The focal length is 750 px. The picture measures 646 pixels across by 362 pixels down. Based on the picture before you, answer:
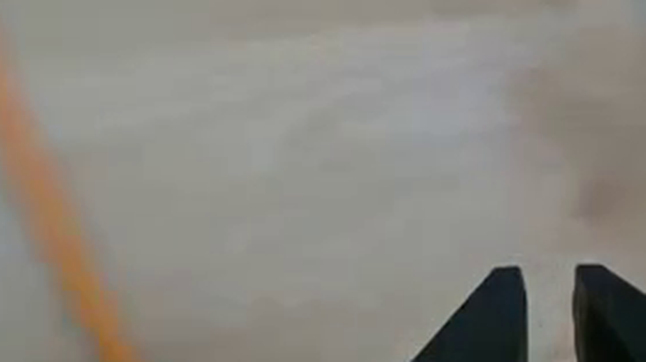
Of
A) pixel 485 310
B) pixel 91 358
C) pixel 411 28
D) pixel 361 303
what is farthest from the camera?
pixel 411 28

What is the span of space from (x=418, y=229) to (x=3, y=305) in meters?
0.13

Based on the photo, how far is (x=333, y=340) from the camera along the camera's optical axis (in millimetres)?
261

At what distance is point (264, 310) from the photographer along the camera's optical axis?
255mm

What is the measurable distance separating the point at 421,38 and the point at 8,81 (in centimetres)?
14.0

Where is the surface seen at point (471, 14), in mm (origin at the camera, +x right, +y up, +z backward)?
(61, 68, -298)

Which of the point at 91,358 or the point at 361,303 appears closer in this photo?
the point at 91,358

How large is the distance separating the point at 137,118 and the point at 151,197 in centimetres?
2.5

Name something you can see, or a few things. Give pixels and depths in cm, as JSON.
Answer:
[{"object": "pencil", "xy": [47, 208], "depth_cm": 24.1}]

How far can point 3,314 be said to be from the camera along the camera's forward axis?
0.765 feet

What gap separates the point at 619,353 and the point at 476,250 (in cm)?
20.8

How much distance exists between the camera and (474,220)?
0.28m

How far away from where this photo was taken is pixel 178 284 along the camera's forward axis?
0.816ft

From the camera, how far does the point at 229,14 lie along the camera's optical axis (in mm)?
267

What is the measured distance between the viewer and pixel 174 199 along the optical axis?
0.827 ft

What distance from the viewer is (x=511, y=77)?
29.9 cm

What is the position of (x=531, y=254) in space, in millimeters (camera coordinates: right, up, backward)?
(83, -30, -290)
